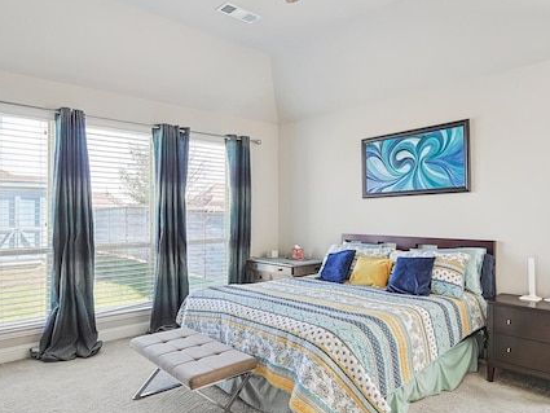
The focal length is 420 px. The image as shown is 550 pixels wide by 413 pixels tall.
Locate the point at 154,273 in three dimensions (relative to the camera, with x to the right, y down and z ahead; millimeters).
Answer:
(-1368, 774, 4899)

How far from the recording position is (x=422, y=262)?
3.57 meters

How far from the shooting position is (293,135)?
19.3 ft

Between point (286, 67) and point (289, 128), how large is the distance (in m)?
1.06

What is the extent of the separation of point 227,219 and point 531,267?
3609 millimetres

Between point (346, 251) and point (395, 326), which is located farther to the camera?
point (346, 251)

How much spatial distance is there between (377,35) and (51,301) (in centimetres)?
410

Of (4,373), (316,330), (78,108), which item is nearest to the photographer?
(316,330)

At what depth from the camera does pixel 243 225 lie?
556 cm

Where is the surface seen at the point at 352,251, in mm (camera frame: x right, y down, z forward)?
(819, 473, 4309)

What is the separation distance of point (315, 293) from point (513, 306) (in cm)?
157

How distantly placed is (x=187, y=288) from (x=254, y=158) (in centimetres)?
199

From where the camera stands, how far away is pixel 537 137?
11.4 ft

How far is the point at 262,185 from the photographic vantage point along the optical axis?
595 cm

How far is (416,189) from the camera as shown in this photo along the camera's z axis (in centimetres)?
434

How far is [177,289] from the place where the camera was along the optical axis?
16.2ft

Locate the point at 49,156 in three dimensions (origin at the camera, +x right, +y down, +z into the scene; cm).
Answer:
(-220, -49, 427)

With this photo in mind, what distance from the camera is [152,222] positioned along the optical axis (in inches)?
195

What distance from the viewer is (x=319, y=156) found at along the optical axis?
5.50 metres

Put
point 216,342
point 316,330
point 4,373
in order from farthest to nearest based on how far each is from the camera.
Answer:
point 4,373 > point 216,342 > point 316,330

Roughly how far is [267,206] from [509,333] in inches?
141

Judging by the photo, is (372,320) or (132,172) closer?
(372,320)
